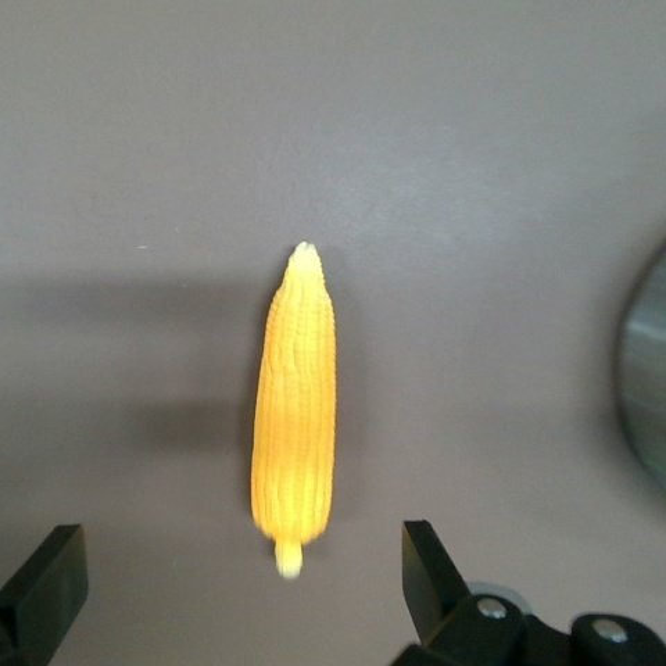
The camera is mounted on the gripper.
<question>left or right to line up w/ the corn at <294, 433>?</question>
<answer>Right.</answer>
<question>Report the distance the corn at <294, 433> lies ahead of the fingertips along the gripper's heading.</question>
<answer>13.8cm.</answer>
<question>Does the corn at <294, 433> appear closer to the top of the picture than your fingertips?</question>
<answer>Yes.</answer>
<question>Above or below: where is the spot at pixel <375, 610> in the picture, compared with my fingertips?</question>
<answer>Below.</answer>
